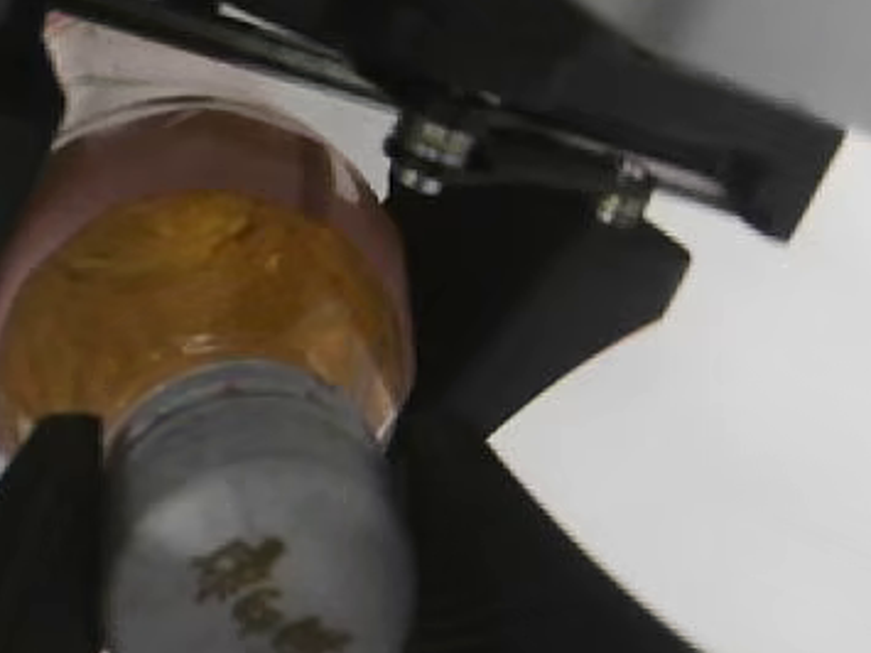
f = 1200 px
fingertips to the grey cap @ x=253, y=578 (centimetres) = 2.2
